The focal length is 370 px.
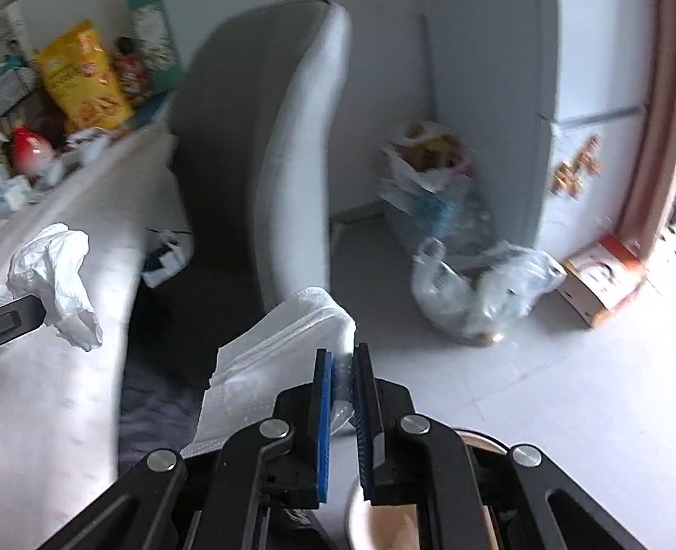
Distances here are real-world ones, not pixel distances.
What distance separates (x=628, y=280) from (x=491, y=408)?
0.573 meters

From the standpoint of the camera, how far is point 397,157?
97.0 centimetres

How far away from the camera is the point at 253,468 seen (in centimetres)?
6.4

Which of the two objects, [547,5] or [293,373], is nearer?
[293,373]

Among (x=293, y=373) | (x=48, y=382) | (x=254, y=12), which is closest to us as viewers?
(x=293, y=373)

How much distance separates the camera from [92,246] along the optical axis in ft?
1.082

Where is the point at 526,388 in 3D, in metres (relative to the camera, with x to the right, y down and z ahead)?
(0.489, 0.298, 0.831)

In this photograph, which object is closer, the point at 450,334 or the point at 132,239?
the point at 132,239

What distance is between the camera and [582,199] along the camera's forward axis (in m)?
0.800

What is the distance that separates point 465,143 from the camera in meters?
0.992

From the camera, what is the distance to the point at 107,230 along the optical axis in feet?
1.140

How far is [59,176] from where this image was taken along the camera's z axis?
0.512 metres

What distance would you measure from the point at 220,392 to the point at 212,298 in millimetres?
536

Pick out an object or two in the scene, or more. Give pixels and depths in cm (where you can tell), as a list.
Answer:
- grey chair (266, 140): 28.0 cm
- bowl (386, 537): 51.0 cm
- fridge (594, 33): 48.3 cm
- clear plastic bag (484, 291)

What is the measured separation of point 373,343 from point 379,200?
55.1 cm

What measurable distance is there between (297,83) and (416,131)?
0.882 metres

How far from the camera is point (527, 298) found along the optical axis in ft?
2.714

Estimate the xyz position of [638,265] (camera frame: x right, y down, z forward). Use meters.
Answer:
(0.942, -0.020, 0.861)
